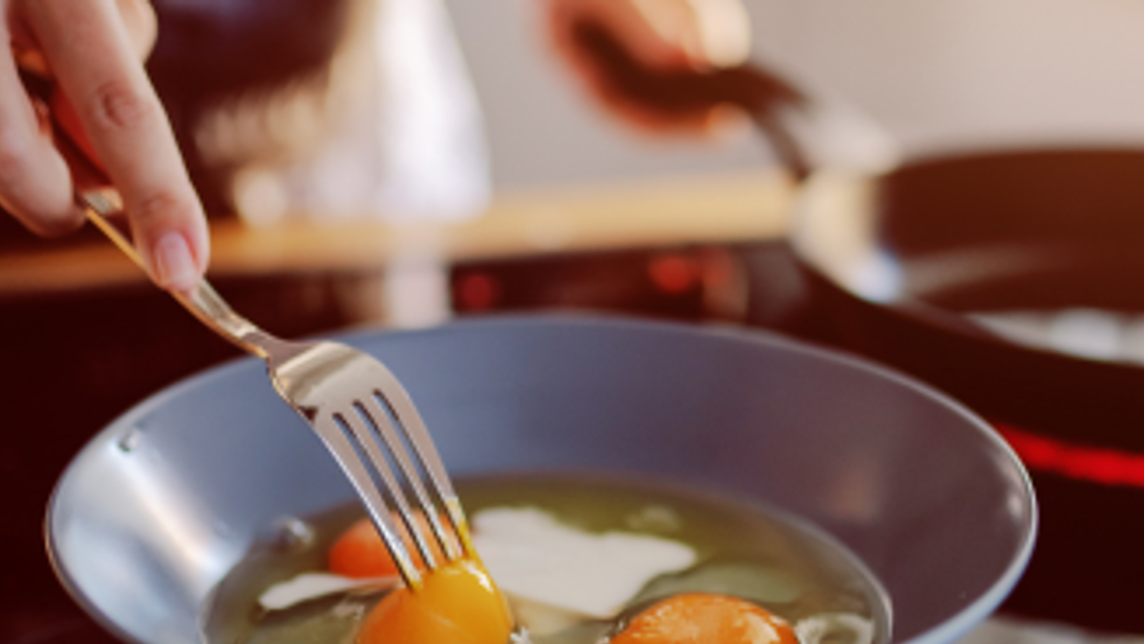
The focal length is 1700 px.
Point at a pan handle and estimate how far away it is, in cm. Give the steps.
Pixel: (760, 99)
Edge pixels: (572, 29), (893, 155)
Size in the image = √((893 - 572)² + (155 - 29)²) = 345 px
Actual size ≈ 11.5 cm
Depth = focal length · actual size / size in the image = 1700 · 11.5 / 345 = 56.7 cm
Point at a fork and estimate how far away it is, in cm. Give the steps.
Pixel: (341, 418)
Edge pixels: (82, 190), (477, 554)
Size in the image = √((477 - 82)² + (554 - 190)²) = 537 px
Actual size ≈ 11.5 cm
Depth = focal length · actual size / size in the image = 1700 · 11.5 / 537 = 36.4 cm
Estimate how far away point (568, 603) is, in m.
0.38
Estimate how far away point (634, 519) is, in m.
0.42
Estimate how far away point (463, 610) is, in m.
0.34
